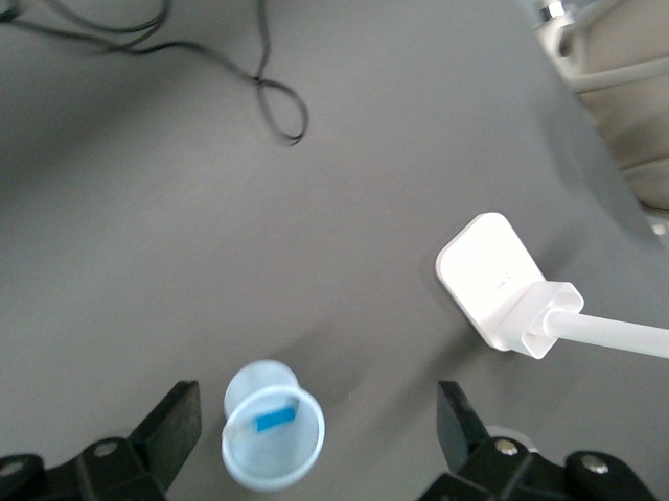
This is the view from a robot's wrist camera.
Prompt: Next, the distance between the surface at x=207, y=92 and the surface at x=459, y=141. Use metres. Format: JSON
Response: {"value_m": 0.315}

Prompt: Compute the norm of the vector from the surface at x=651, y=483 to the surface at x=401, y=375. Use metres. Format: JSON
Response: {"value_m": 0.504}

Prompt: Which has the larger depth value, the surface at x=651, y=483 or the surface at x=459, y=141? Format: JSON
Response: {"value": "surface at x=651, y=483"}

